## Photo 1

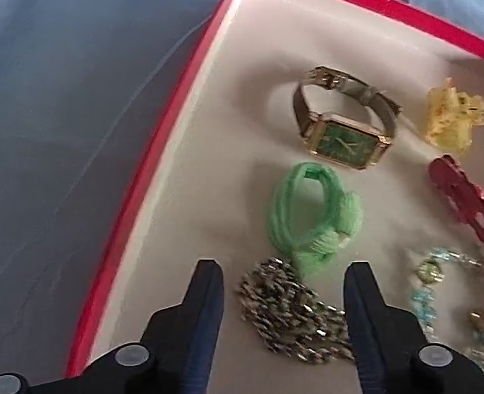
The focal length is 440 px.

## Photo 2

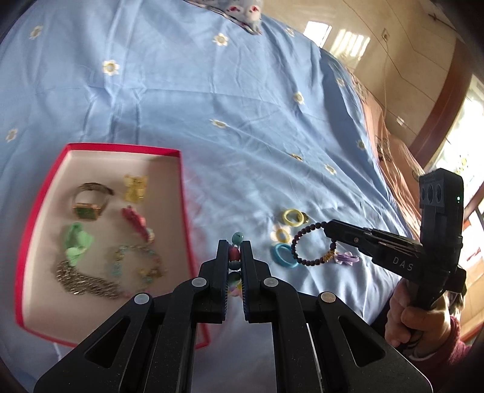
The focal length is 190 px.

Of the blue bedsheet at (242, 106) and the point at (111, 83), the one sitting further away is the blue bedsheet at (242, 106).
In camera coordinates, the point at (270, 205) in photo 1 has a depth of 184mm.
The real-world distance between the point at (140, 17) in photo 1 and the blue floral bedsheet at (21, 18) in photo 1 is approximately 82mm.
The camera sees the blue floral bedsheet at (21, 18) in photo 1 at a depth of 239mm.
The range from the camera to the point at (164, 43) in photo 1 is 237mm.
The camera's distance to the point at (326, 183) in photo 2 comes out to 399mm.
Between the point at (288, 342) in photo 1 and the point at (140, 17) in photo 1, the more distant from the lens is the point at (140, 17) in photo 1.
